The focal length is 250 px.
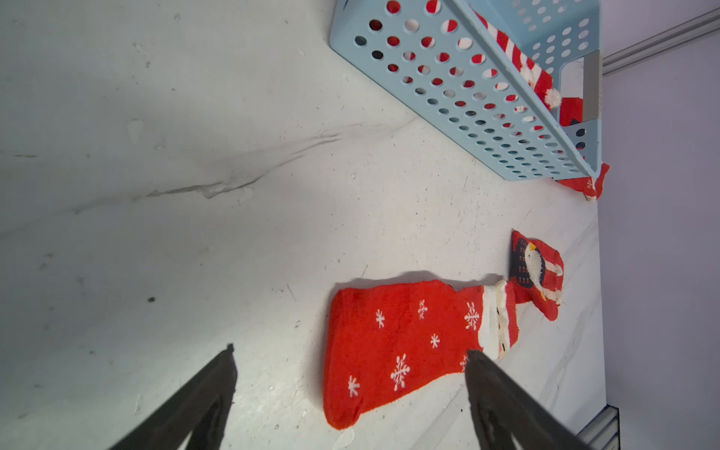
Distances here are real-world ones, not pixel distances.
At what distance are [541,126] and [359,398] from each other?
0.238 m

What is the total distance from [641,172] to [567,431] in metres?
0.747

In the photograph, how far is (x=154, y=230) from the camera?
120mm

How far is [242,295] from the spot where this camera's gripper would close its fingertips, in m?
0.078

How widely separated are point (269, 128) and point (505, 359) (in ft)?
1.102

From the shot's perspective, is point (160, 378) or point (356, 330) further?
point (356, 330)

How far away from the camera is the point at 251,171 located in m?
0.146

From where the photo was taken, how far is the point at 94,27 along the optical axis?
11.2 centimetres

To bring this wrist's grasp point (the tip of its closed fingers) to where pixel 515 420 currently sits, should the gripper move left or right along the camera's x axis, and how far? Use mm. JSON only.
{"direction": "right", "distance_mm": 45}

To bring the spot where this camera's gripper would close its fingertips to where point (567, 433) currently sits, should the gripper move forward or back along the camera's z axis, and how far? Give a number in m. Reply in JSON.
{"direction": "back", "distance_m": 0.034}

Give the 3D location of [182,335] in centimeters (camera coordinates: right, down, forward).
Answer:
(-8.5, 5.2, 12.4)

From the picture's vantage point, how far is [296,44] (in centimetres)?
16.7

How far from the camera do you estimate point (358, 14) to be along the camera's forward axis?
5.91 inches

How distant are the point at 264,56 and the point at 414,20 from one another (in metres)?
0.091

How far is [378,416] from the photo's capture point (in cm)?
18.9

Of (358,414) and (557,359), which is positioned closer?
(358,414)

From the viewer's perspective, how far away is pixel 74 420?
0.102 meters

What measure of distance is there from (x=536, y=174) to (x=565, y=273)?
0.236 meters

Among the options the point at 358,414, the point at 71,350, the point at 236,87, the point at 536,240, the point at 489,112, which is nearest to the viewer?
the point at 71,350

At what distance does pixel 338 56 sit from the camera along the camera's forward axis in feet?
0.606

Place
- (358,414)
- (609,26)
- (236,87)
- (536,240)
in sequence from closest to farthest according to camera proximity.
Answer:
1. (236,87)
2. (358,414)
3. (536,240)
4. (609,26)

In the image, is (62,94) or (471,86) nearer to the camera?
(62,94)

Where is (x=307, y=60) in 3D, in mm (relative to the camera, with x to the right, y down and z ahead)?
(-32, -102, 170)

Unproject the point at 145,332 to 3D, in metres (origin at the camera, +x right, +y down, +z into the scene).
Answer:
(-0.096, 0.048, 0.116)

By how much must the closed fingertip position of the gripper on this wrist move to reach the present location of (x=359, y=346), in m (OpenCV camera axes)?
(0.003, 0.029, 0.077)

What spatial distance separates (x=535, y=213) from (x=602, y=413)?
1.435ft

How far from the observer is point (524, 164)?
26.5 centimetres
